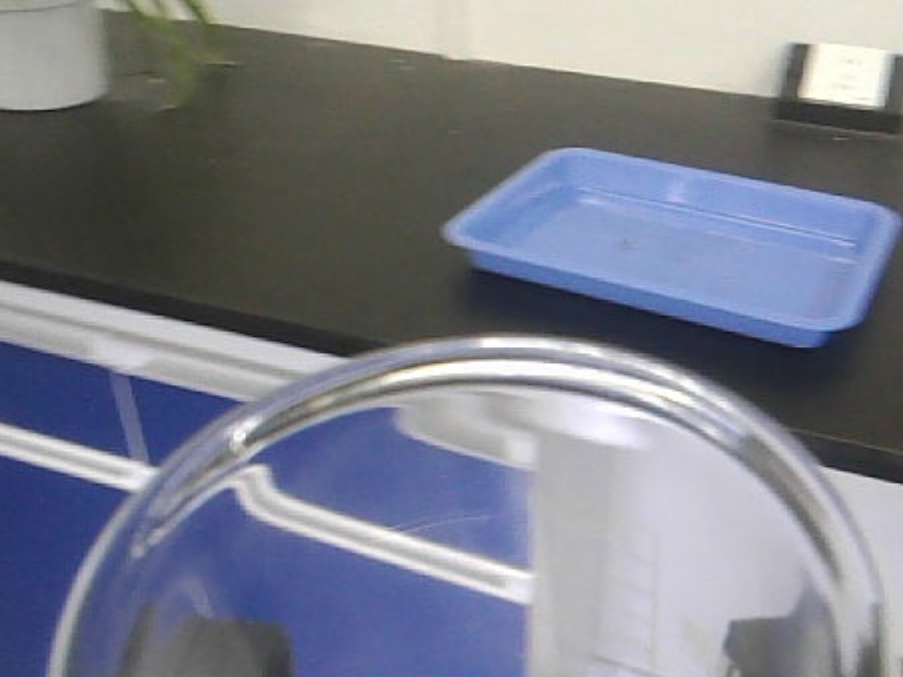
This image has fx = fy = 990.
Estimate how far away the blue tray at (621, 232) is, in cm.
81.7
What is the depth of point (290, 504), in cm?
12.1
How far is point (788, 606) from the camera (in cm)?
10.8
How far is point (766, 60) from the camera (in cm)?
124.5
